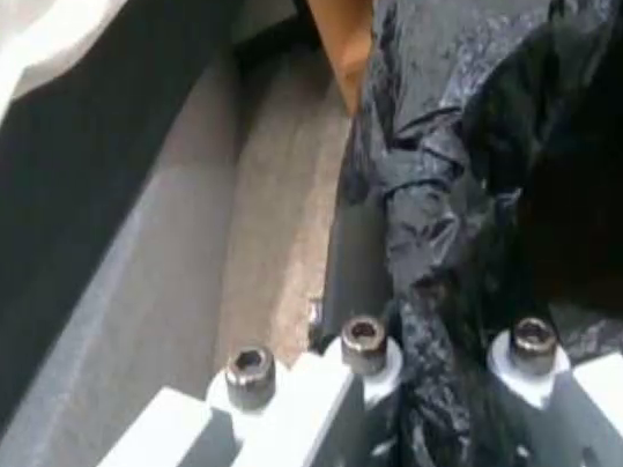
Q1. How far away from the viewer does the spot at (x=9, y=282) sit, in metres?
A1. 0.399 metres.

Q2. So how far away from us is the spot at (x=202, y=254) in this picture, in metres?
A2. 0.675 metres.

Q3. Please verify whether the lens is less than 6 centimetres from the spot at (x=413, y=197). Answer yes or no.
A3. No.

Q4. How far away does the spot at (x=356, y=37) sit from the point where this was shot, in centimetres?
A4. 83.1 centimetres.

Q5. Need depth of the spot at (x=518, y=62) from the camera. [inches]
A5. 4.4 inches.

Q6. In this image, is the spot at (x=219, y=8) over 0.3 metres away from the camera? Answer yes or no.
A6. Yes.

